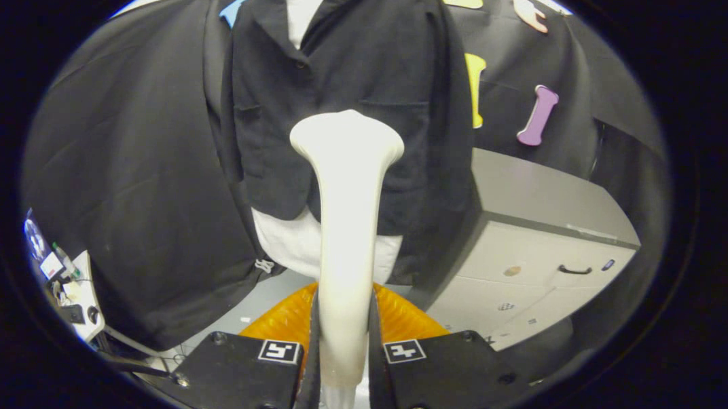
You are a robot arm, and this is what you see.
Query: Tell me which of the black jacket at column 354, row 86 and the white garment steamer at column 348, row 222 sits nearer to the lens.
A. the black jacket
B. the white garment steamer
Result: B
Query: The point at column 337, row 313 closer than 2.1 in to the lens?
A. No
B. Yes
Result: A
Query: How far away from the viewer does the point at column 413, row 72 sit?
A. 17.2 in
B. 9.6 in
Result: B
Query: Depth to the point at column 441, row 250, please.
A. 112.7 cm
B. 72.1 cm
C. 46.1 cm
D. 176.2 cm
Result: C
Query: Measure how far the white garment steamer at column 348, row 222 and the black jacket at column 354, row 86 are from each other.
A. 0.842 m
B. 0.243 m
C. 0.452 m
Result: B
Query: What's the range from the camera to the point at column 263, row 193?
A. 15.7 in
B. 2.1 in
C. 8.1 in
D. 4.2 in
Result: A
